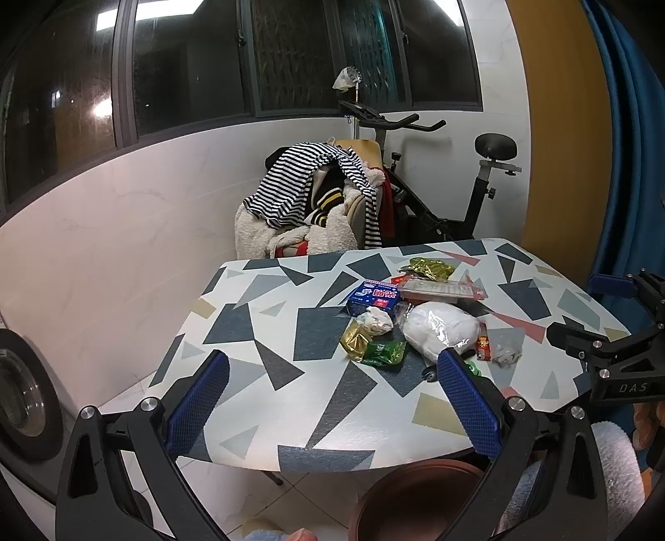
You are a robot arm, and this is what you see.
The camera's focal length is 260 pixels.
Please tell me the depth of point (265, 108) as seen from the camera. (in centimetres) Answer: Approx. 130.6 cm
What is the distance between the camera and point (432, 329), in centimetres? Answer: Approx. 35.2 cm
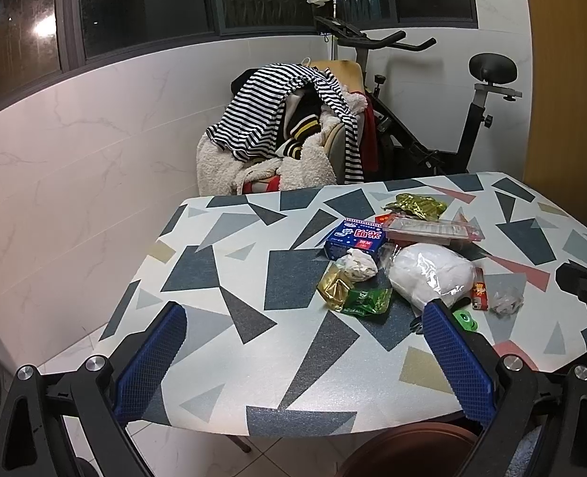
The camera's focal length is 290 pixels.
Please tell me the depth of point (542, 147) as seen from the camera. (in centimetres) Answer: Approx. 55.7 cm
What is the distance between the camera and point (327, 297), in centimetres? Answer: Approx. 38.8 cm
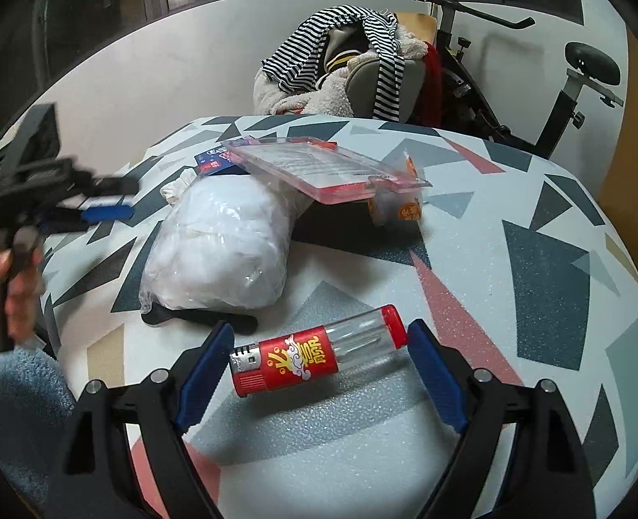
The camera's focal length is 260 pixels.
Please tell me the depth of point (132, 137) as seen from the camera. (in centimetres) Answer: Approx. 85.2 cm
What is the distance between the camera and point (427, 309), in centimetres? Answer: Approx. 14.8 cm
